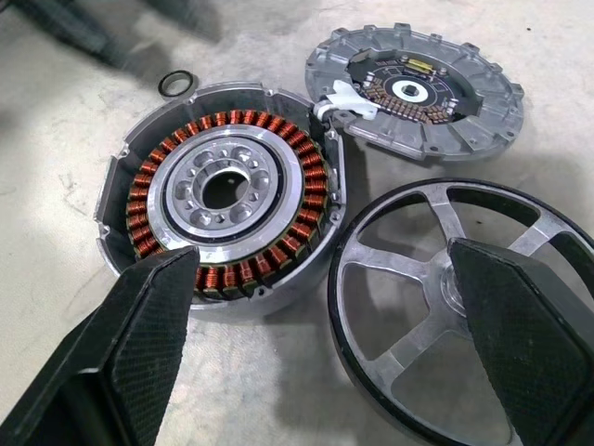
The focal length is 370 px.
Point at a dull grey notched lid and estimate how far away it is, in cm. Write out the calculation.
Location: (448, 104)
Endpoints: (307, 59), (521, 125)
Size in the image = sqrt((521 - 307)^2 + (125 - 59)^2) = 224 px
True size ≈ 8.8 cm
Distance from the camera = focal length * true size / size in the image = 370 * 8.8 / 224 = 14.5 cm
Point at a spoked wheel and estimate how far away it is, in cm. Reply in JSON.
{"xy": [376, 375], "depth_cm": 10.6}
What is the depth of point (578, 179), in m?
0.143
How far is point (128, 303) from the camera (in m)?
0.065
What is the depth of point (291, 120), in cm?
14.8
